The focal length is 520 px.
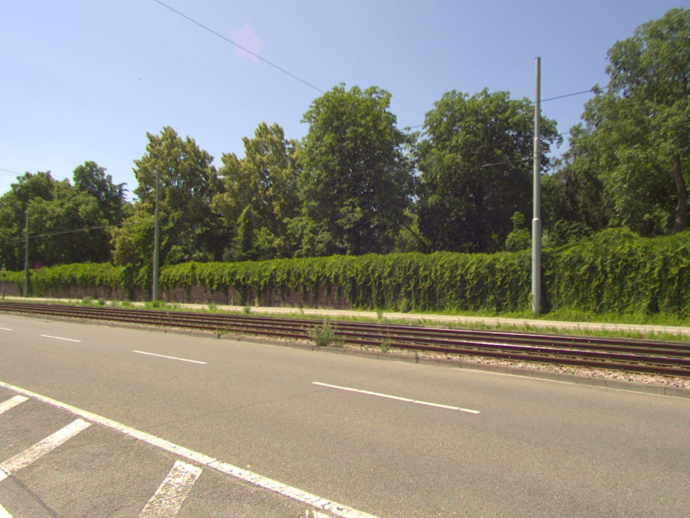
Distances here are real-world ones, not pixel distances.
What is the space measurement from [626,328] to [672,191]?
12.6m

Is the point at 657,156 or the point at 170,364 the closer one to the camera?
the point at 170,364

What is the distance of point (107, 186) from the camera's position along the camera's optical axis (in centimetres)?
7518

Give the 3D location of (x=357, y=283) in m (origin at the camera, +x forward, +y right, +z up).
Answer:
(27.85, 0.69, -1.28)

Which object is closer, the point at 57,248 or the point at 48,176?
the point at 57,248

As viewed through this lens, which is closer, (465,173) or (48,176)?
(465,173)

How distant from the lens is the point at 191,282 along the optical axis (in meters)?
39.0

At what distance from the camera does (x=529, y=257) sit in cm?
2138

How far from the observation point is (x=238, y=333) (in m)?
17.1

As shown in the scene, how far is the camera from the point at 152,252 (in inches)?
1707

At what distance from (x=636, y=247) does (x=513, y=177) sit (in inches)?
533

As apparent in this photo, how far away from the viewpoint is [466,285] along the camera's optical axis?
23222 mm

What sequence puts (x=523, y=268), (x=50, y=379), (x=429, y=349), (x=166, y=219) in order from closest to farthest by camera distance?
(x=50, y=379) < (x=429, y=349) < (x=523, y=268) < (x=166, y=219)

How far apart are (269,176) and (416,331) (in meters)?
33.6

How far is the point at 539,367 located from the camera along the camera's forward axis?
9762 millimetres

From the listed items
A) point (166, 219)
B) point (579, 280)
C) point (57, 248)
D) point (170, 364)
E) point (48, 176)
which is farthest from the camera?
point (48, 176)

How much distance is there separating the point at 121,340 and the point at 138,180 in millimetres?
35501

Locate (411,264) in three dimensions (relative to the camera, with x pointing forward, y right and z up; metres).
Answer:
(25.38, 3.33, -0.29)

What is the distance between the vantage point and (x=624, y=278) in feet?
61.5

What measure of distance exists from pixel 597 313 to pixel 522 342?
746 cm

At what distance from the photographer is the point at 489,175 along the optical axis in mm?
30923

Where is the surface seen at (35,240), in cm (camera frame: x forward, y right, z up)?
(7311, -4249, 248)

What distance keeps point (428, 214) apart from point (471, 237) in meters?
3.07
